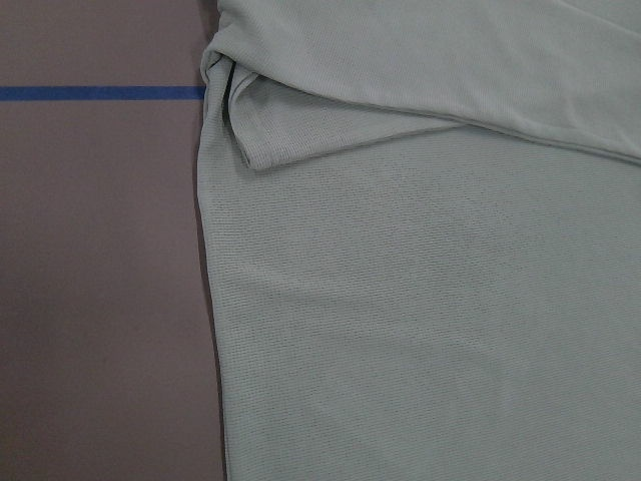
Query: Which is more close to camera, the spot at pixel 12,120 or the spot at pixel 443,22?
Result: spot at pixel 12,120
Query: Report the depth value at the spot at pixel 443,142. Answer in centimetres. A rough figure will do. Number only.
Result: 36
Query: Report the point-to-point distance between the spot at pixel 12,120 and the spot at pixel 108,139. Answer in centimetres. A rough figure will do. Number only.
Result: 6
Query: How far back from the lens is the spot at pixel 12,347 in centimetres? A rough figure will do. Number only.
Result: 27
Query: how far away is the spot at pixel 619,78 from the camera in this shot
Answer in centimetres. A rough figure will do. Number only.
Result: 41
